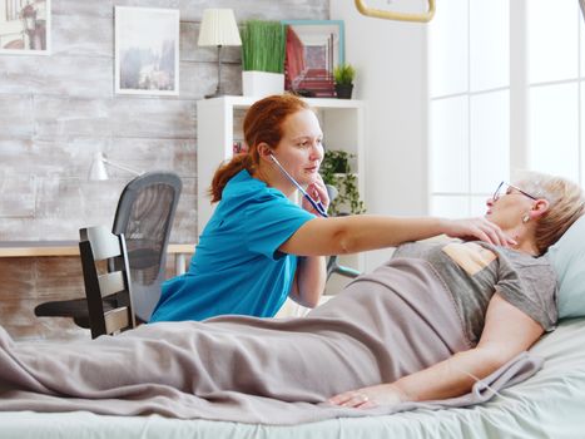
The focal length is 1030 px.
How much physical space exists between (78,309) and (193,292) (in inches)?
71.3

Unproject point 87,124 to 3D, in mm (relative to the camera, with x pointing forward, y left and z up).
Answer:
(4801, 957, 441)

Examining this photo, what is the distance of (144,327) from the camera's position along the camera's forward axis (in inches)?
71.3

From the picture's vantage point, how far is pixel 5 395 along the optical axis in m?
1.53

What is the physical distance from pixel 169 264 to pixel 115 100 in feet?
2.65

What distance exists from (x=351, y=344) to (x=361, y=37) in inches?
130

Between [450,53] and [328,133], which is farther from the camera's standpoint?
[328,133]

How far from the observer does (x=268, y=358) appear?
1.69m

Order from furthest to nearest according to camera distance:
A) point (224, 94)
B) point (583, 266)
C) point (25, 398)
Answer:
point (224, 94) → point (583, 266) → point (25, 398)

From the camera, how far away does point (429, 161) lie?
14.4ft

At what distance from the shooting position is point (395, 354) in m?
1.81

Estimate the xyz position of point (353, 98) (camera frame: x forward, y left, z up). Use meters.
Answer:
(5.02, -0.30, 0.59)

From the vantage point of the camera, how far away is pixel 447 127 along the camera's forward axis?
170 inches

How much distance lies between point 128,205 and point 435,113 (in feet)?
4.57

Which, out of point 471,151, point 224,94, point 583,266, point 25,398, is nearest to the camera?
point 25,398

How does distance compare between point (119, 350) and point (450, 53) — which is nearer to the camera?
point (119, 350)

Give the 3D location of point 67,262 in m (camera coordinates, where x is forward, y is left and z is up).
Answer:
(4.81, 1.05, -0.20)

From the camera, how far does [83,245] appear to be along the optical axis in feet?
7.93

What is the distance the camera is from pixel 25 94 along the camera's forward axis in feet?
15.5

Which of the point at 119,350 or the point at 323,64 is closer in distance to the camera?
the point at 119,350

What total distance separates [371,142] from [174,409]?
11.4ft

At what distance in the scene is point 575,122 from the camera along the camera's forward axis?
3.50 metres

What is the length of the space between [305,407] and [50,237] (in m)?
3.37
